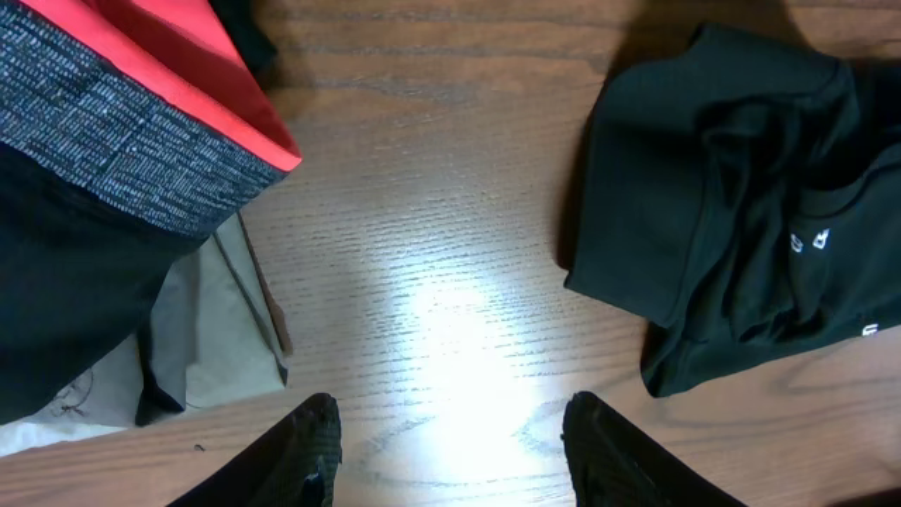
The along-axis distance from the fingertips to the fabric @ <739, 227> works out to 0.147 metres.
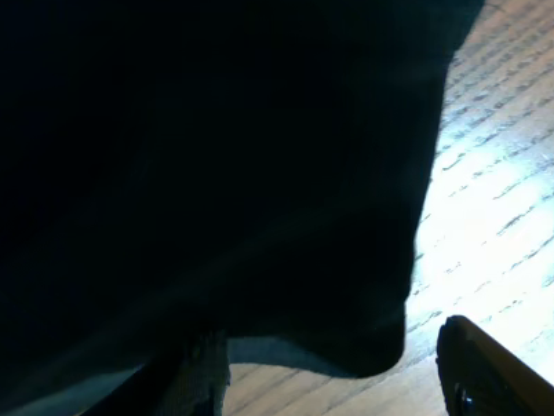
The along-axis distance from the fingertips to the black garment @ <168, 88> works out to 0.013 metres.
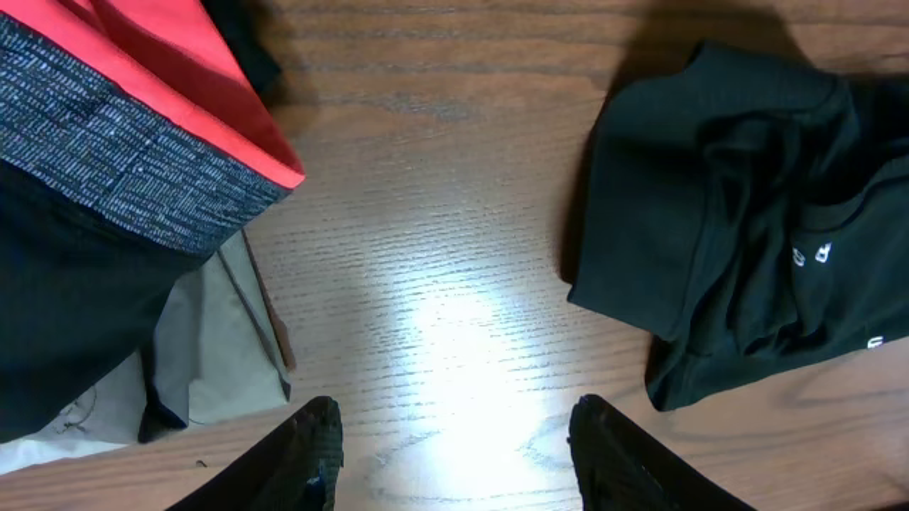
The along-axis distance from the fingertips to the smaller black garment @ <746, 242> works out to 0.145 metres.
